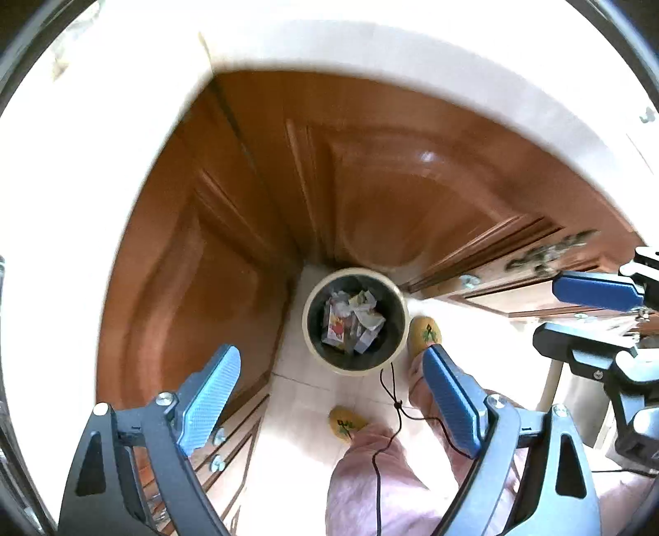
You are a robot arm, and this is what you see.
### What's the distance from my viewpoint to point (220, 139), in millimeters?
About 173mm.

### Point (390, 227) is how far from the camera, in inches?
14.9in, roughly.

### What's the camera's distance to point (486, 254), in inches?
The depth is 12.2in.

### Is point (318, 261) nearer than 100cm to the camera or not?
Yes

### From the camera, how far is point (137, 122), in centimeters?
7.6cm or so.

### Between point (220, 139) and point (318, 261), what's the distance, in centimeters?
Just about 61.0cm.

